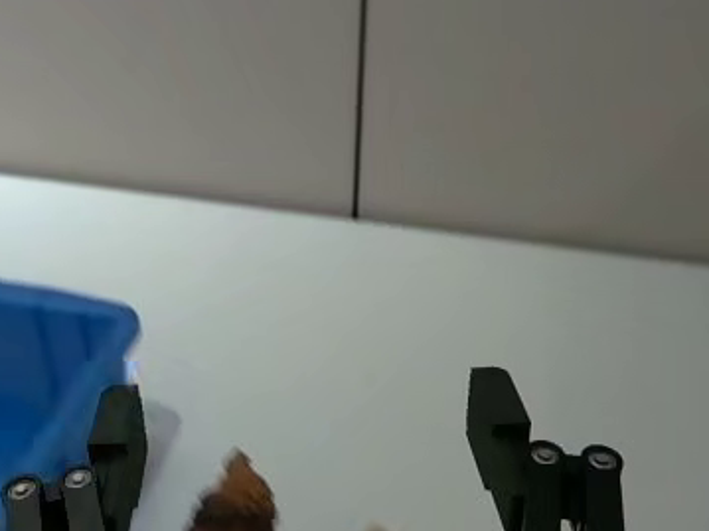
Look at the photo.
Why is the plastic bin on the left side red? It's actually blue, not red.
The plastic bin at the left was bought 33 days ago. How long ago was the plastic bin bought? 33 days ago
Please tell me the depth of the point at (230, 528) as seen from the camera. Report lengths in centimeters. Around 28.1 cm
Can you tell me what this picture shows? Two dark gripper fingers reach over a white surface with a blue plastic bin on the left, a fuzzy brown object at the bottom edge, and greyish panels behind.
